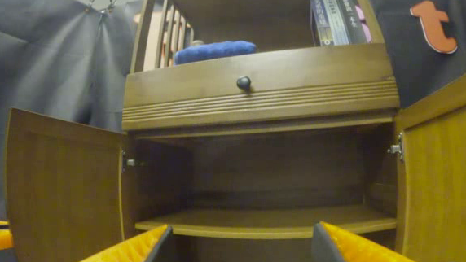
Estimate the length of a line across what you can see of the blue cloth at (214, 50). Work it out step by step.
Physical span ≈ 18.0 cm
Endpoints: (174, 57), (253, 44)
Span in the image = √((253 - 174)² + (57 - 44)²) = 80 px
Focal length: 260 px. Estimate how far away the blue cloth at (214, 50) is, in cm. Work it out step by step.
Distance from the camera = focal length · physical span / span in the image = 260 · 18.0 / 80 = 58.5 cm
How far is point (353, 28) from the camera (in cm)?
59.1
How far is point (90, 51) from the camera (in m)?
0.983
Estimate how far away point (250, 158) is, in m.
0.899
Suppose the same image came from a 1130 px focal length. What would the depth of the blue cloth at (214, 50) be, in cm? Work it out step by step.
Distance from the camera = focal length · physical span / span in the image = 1130 · 18.0 / 80 = 254.2 cm
